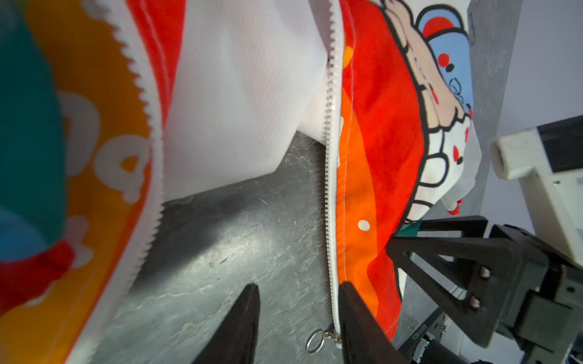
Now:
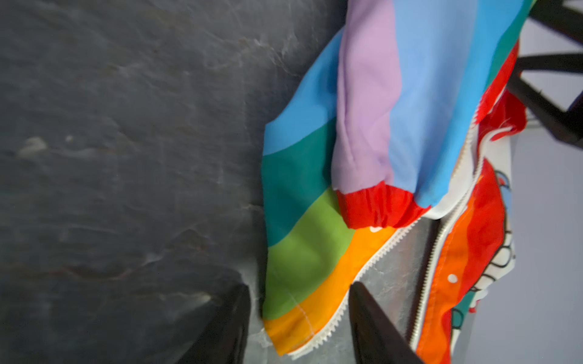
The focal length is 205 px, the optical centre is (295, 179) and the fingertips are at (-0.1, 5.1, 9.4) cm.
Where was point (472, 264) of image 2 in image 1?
[383, 201]
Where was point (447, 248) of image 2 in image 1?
[343, 189]
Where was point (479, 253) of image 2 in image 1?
[389, 183]
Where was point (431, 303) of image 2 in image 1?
[342, 265]
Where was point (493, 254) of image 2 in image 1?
[418, 173]
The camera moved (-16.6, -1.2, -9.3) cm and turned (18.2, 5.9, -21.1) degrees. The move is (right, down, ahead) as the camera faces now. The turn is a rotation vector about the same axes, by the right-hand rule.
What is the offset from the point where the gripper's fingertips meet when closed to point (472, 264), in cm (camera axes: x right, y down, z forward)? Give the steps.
Same point in image 1: (383, 201)
Lens distortion: small
Without the rotation = (383, 201) rotated by (-18.2, -5.9, 21.1) degrees = (341, 298)
Shift in x = 341 − 472 = -131 px
Pixels from centre = 341 − 295 = 46 px
Depth = (focal length × move right − pixels from centre × move ahead) / shift = (205 × (-16.6) − 46 × (-9.3)) / (-131) = (-3403 − (-427.8)) / (-131) = -2975.2 / (-131) = 22.7 cm
Right of the camera ≈ 19.7 cm
Down from the camera ≈ 8.9 cm
Offset = (right, down, depth) − fingertips = (19.7, 8.9, 22.7) − (-0.1, 5.1, 9.4) = (19.8, 3.8, 13.3) cm
Would closing now pinch that exact spot? no
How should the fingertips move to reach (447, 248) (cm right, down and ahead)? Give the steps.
Same point in image 1: (343, 189)
Lens distortion: small
Without the rotation = (343, 189) rotated by (-18.2, -5.9, 21.1) degrees = (305, 270)
Shift in x = 305 − 447 = -142 px
Pixels from centre = 305 − 295 = 10 px
Depth = (focal length × move right − pixels from centre × move ahead) / shift = (205 × (-16.6) − 10 × (-9.3)) / (-142) = (-3403 − (-93)) / (-142) = -3310 / (-142) = 23.3 cm
Right of the camera ≈ 17.3 cm
Down from the camera ≈ 7.4 cm
Offset = (right, down, depth) − fingertips = (17.3, 7.4, 23.3) − (-0.1, 5.1, 9.4) = (17.4, 2.3, 13.9) cm
Would closing now pinch that exact spot? no
